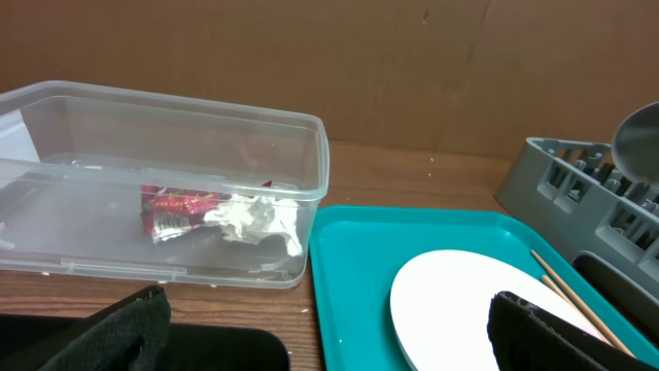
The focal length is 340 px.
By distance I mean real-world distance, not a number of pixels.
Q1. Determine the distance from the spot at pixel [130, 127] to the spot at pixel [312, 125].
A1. Roughly 21.6 cm.

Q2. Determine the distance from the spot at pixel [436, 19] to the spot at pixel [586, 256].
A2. Roughly 40.0 cm.

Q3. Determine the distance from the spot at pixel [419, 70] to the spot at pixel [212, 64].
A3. Roughly 34.5 cm.

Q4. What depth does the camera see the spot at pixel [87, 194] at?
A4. Roughly 25.0 cm.

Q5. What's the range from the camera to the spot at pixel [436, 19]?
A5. Roughly 53.2 cm.

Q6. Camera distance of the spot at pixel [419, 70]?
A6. Roughly 57.3 cm.

